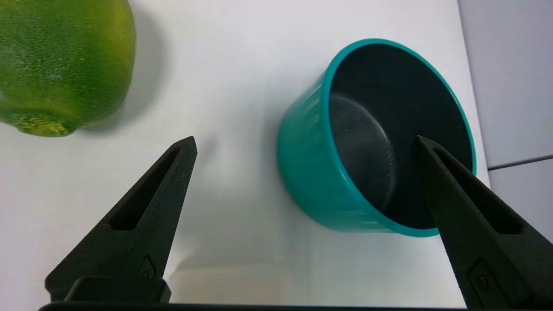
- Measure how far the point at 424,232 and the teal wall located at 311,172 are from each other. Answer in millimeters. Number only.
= 63
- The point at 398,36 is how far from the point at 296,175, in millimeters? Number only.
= 211
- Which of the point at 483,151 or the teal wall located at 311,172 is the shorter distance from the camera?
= teal wall located at 311,172
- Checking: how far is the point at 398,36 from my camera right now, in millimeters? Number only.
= 285
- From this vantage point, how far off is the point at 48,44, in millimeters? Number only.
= 96
